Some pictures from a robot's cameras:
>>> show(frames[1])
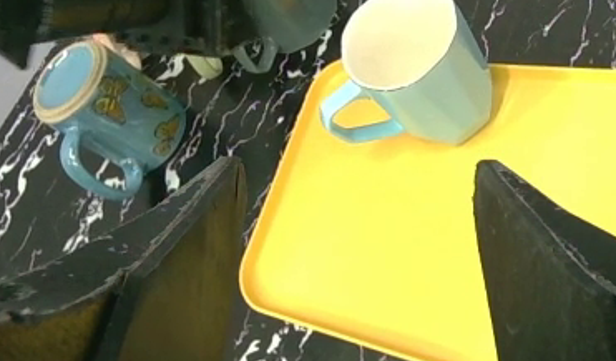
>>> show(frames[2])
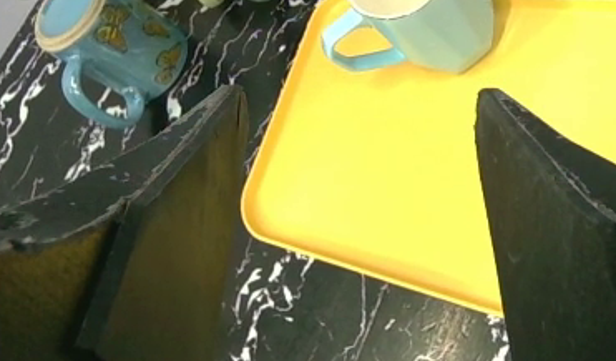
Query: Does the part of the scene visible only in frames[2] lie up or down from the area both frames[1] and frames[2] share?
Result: Down.
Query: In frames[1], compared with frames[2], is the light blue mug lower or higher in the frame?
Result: Lower.
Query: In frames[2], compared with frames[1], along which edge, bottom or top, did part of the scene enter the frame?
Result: Bottom.
